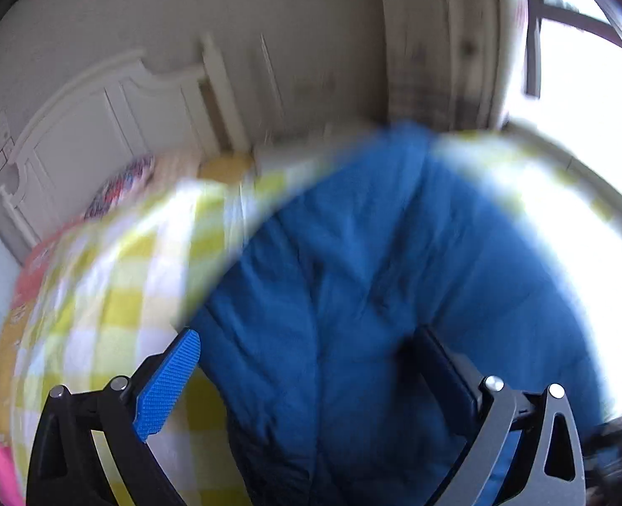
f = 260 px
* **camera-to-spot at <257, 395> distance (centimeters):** 8
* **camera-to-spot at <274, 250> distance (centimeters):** 12
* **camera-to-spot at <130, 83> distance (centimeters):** 70
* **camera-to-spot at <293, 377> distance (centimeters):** 9
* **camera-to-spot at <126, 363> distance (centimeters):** 20
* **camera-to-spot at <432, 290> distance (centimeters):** 11
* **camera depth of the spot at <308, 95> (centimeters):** 98
